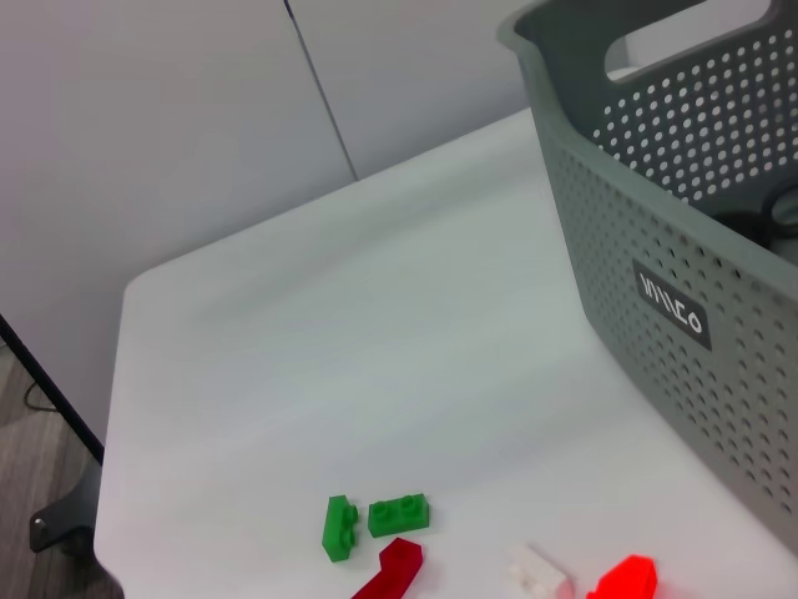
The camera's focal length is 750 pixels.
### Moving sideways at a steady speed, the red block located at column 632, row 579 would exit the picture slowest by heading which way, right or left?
left

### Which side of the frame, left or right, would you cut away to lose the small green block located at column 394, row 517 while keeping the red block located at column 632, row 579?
left

